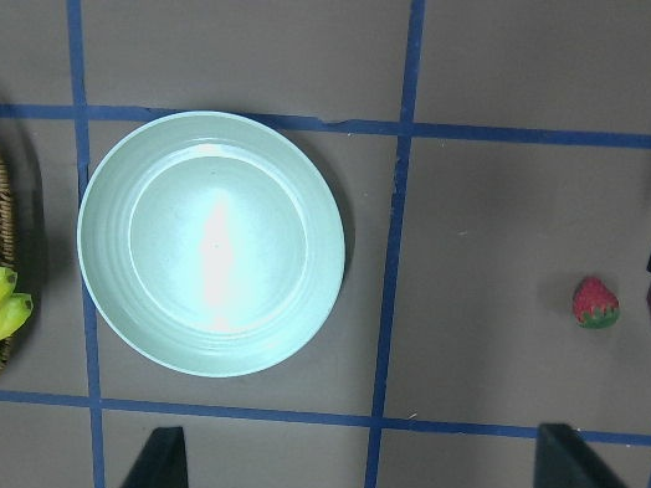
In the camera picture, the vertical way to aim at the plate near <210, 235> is up.
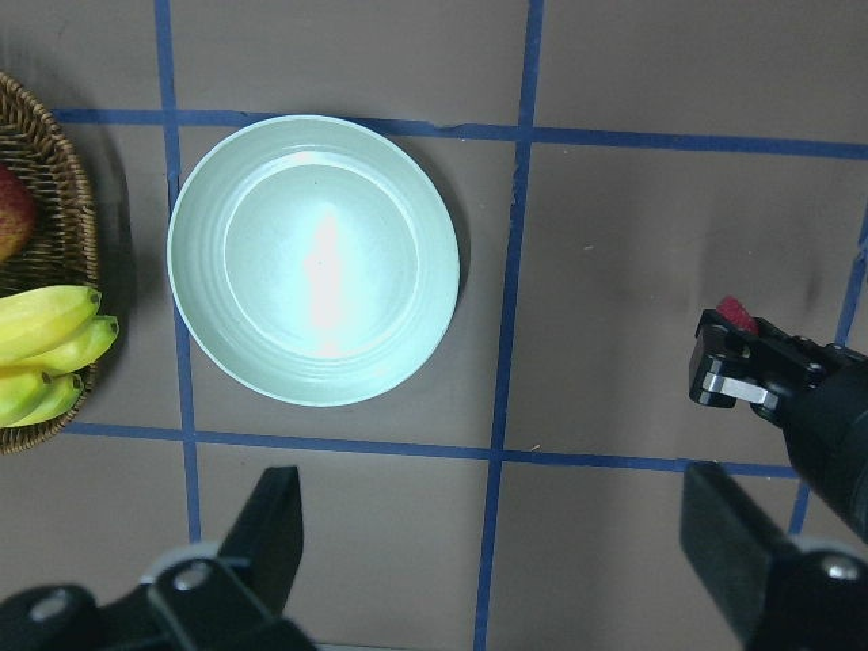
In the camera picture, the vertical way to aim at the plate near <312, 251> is up.
